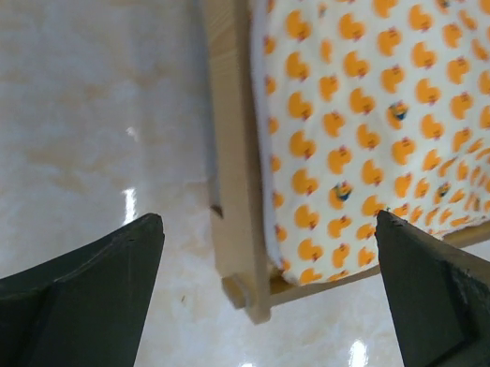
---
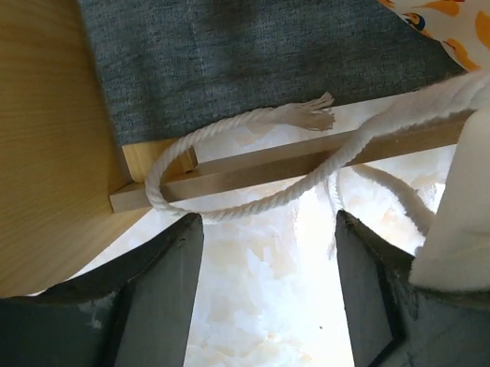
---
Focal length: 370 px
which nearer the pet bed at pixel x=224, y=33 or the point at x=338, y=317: The pet bed at pixel x=224, y=33
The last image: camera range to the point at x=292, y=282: 28 cm
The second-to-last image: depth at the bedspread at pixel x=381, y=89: 21 cm
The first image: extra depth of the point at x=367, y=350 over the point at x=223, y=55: 21 cm
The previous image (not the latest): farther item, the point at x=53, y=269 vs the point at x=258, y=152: The point at x=258, y=152
